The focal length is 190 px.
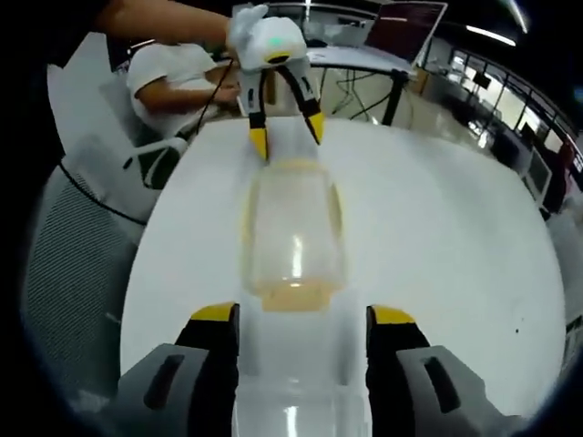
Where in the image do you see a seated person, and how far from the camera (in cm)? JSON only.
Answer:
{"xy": [178, 78], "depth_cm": 46.8}

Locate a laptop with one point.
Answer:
(404, 27)

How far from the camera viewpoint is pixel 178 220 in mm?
222

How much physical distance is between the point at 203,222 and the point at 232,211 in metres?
0.041

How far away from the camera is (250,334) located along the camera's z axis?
0.504 feet

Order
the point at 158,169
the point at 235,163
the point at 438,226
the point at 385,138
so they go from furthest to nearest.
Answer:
the point at 158,169, the point at 385,138, the point at 235,163, the point at 438,226

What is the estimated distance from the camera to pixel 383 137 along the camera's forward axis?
35.4 centimetres

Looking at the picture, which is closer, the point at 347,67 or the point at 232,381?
the point at 232,381

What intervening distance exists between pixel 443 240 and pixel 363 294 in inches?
5.83

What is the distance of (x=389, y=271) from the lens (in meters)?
0.191

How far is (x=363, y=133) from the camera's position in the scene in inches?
13.97

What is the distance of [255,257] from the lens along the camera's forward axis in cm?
19.9

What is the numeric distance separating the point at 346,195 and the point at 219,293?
19.6cm

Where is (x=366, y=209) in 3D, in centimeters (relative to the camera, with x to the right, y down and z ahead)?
(8.7, -1.6, 23.9)

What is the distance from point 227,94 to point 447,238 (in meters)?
0.808

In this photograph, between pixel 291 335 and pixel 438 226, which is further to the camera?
pixel 438 226

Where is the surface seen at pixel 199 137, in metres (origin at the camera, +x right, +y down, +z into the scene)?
(-0.212, -0.178, 0.340)

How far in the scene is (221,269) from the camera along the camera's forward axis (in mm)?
189

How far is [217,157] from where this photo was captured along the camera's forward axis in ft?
0.978

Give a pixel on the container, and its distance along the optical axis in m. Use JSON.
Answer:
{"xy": [291, 228], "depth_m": 0.221}
